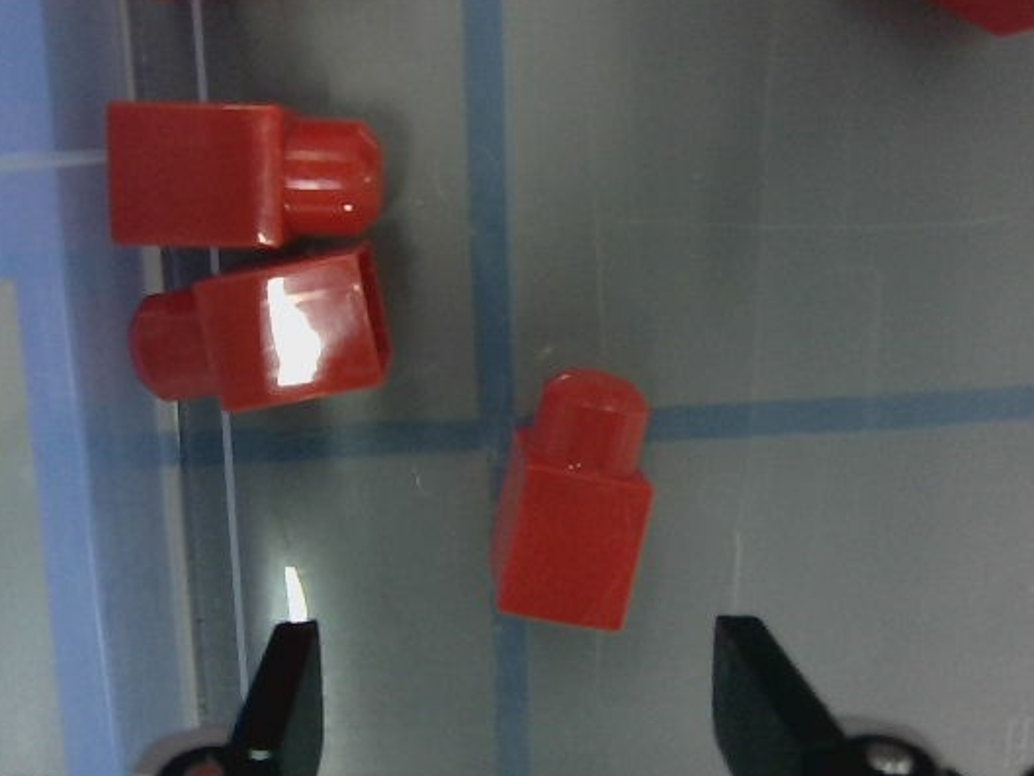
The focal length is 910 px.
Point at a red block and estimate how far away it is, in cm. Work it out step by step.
Pixel: (573, 499)
Edge pixels: (556, 622), (598, 369)
Span in pixels = sqrt((598 - 556)^2 + (622 - 369)^2) = 256 px
Real span: about 6.0 cm
Depth = focal length * real span / span in pixels = 910 * 6.0 / 256 = 21.3 cm
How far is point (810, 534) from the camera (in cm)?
25.4
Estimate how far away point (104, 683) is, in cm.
21.2
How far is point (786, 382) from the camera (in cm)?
24.5
